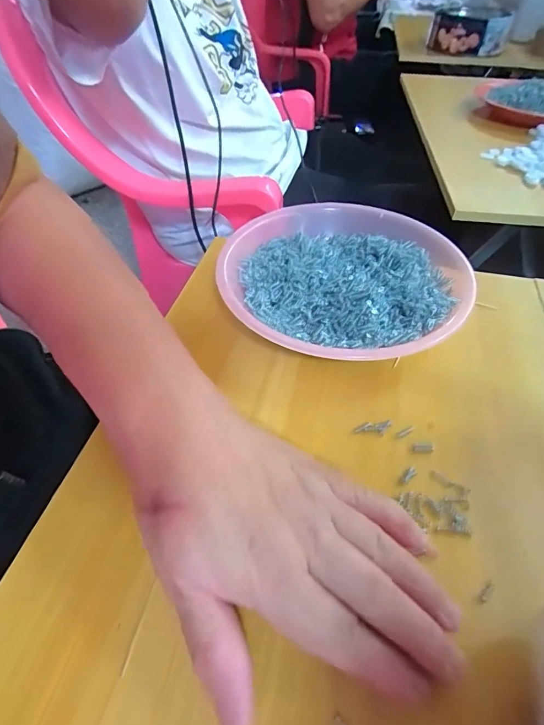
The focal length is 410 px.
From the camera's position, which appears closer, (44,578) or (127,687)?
(127,687)

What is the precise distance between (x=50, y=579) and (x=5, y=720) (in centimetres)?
5.0

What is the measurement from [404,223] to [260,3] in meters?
1.591

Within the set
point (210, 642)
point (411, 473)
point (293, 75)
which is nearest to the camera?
point (210, 642)

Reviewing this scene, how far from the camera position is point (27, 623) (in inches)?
7.46

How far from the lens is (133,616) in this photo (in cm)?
18.9

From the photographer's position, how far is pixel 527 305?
33.7 centimetres

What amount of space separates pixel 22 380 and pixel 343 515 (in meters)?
0.275

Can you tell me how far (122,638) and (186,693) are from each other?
0.036m

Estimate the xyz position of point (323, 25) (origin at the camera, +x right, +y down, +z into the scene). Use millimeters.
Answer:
(158, -1030, 1218)

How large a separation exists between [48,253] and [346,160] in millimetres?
845

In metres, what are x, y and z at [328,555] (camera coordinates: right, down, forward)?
(0.024, 0.080, 0.172)

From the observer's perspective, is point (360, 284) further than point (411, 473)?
Yes

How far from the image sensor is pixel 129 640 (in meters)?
0.184

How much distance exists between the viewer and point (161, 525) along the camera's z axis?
17.0cm

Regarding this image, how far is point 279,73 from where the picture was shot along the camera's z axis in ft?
4.222

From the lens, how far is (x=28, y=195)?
0.249 meters

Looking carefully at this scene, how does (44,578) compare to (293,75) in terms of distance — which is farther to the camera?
(293,75)

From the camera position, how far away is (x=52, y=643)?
185mm

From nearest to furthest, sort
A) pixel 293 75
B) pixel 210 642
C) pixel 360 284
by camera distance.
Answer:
pixel 210 642, pixel 360 284, pixel 293 75

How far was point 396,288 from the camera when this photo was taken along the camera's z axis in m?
0.312

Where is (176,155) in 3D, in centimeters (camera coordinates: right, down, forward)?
(-14.6, -32.1, 62.6)

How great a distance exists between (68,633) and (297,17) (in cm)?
164.3
